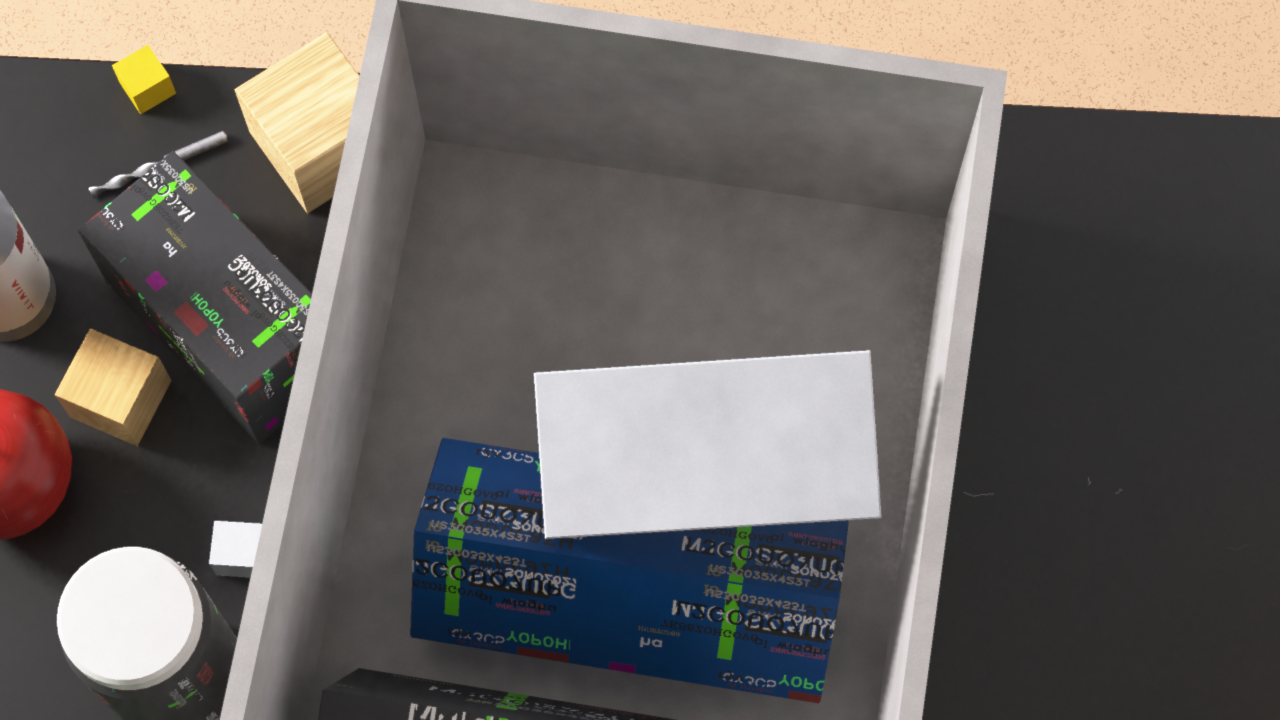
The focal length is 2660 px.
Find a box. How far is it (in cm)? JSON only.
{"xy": [620, 585], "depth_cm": 125.4}
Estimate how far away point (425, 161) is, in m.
1.42
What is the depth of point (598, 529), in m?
1.21
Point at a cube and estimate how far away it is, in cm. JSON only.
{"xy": [303, 117], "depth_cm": 136.5}
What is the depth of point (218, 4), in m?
2.48
